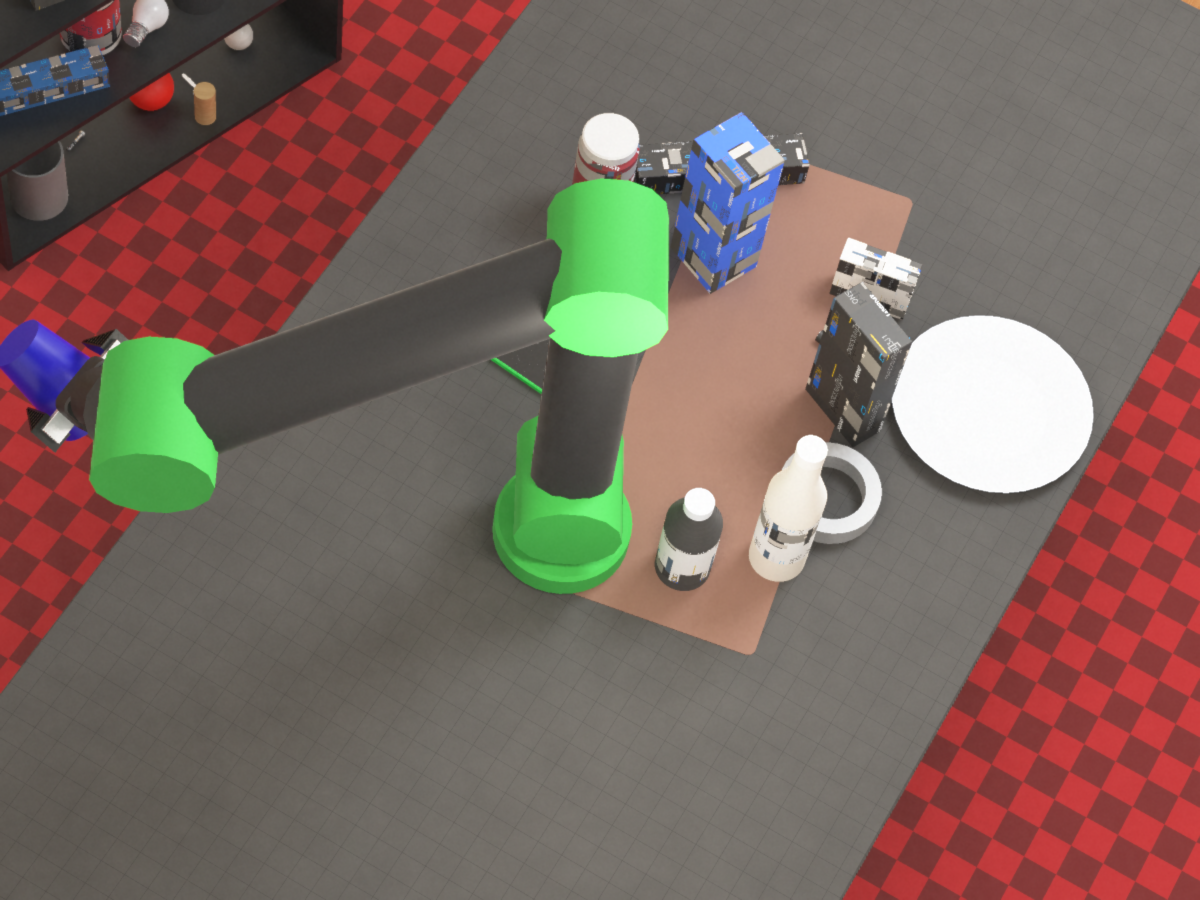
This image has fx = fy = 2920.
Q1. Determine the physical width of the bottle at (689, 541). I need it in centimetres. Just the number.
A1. 6

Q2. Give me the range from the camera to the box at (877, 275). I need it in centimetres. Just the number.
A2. 316

